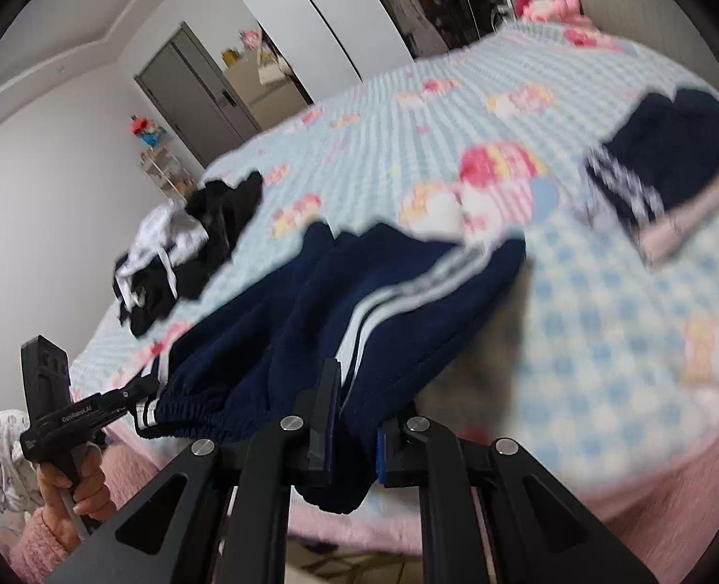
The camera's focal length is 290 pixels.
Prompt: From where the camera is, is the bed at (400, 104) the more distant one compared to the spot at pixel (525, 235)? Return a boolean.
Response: true

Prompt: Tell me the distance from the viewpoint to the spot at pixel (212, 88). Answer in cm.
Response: 197.4 cm

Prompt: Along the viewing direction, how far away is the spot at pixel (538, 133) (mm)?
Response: 325 mm

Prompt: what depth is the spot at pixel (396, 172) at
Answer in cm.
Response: 41.0 cm

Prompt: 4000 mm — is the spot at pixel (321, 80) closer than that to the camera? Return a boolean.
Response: true

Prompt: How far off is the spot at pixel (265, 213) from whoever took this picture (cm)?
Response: 56.6 cm

